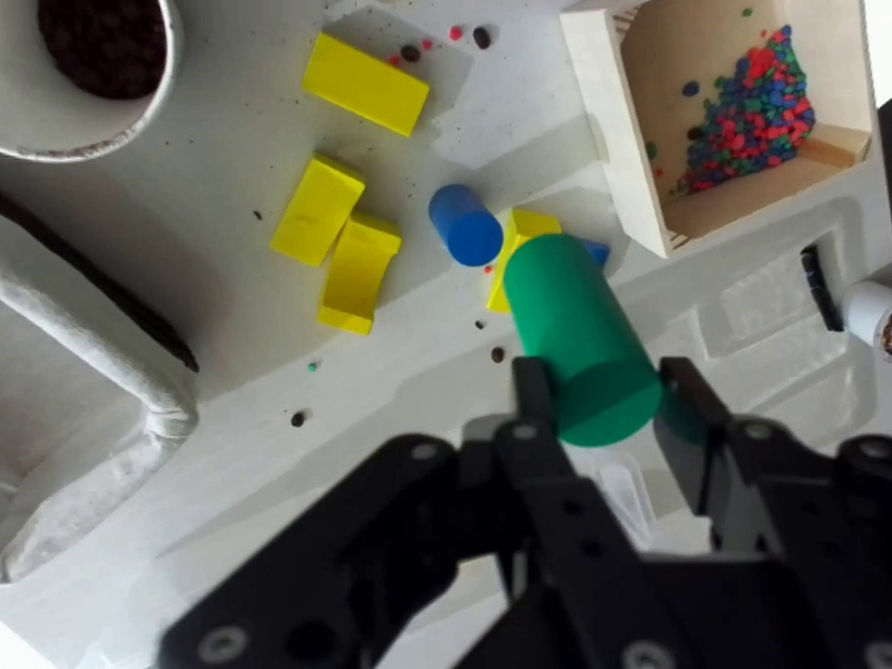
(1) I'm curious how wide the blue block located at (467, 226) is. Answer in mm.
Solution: 27
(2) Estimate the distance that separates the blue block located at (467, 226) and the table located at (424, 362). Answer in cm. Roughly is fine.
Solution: 12
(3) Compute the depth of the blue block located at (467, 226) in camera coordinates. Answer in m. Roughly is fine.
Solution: 0.34
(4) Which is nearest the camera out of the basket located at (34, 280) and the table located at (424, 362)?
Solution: basket
